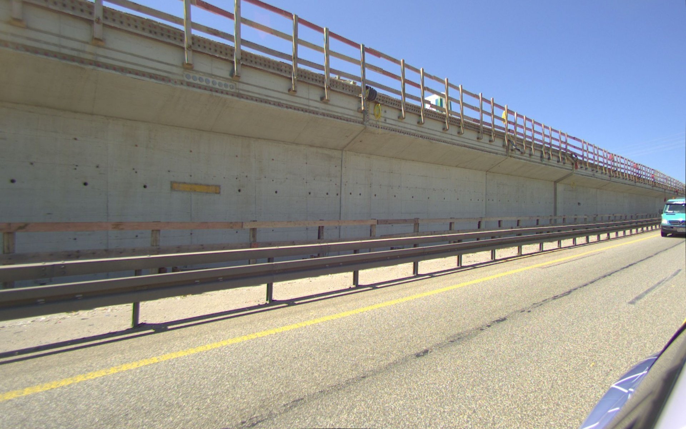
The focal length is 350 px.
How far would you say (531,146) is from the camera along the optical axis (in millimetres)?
19444

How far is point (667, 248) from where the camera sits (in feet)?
46.1

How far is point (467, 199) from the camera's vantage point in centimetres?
1718

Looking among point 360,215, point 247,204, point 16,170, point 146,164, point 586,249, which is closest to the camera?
point 16,170

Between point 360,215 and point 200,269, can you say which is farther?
point 360,215

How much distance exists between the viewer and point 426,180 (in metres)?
15.1

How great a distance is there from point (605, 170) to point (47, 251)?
3509cm

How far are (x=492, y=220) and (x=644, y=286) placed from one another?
11848mm

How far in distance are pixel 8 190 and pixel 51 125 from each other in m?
1.42

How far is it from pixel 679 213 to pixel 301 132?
23.9 m

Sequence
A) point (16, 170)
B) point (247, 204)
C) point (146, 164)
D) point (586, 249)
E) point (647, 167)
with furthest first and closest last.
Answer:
point (647, 167) > point (586, 249) > point (247, 204) > point (146, 164) > point (16, 170)

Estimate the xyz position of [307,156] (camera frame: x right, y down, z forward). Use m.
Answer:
(-0.97, -1.64, 11.10)

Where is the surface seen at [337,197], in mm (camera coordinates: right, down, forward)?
(-48, -420, 11840)

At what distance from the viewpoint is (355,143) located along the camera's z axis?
39.4 feet

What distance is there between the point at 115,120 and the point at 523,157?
1844cm

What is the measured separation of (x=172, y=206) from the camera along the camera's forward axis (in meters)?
8.54

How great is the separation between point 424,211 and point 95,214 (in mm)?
11490

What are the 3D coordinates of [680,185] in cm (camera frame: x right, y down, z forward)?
(5406, -382, 5613)

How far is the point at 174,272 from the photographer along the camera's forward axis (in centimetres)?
702

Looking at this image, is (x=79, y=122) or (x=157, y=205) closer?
(x=79, y=122)

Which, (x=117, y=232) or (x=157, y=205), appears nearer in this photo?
(x=117, y=232)

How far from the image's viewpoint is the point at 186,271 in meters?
7.19

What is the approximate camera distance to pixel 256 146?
9.97 meters
